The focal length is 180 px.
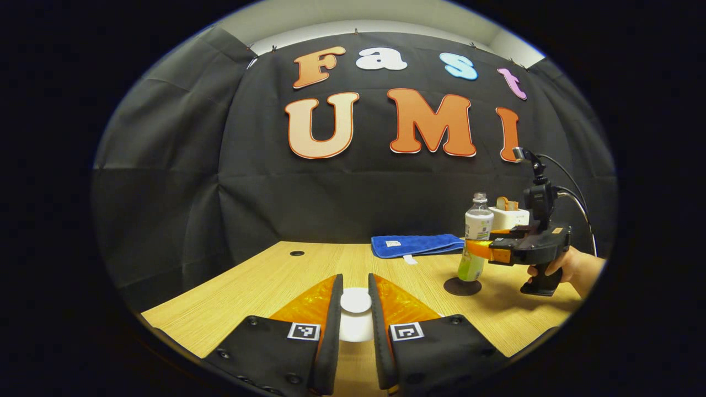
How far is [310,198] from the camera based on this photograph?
702 millimetres

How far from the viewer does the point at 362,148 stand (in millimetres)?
648

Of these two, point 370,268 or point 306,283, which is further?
point 370,268

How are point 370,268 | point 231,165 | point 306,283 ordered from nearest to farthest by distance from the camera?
point 306,283
point 370,268
point 231,165

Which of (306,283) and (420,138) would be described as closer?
(306,283)

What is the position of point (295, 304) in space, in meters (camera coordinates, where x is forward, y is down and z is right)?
(0.093, 0.077, -0.038)

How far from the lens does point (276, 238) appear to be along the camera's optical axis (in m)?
0.75

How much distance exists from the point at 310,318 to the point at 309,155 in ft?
2.19

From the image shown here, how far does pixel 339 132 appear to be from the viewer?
638 millimetres

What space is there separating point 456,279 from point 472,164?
489mm

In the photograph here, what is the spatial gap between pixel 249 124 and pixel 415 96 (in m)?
0.72

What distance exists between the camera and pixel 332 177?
68.1 centimetres

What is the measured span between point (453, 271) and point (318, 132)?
0.73 meters

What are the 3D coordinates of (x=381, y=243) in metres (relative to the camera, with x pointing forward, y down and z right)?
(0.666, 0.188, 0.109)

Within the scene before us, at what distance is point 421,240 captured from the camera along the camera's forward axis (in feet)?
2.05

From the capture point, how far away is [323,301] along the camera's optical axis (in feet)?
0.33

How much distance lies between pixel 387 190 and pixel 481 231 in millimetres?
419

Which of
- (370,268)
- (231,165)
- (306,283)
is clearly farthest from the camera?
(231,165)

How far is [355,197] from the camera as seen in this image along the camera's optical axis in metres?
0.69

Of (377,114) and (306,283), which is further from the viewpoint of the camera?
(377,114)

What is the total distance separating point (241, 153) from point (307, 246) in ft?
1.79

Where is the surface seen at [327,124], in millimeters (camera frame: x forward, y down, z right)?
(637, -347, -106)

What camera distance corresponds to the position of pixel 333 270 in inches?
19.61
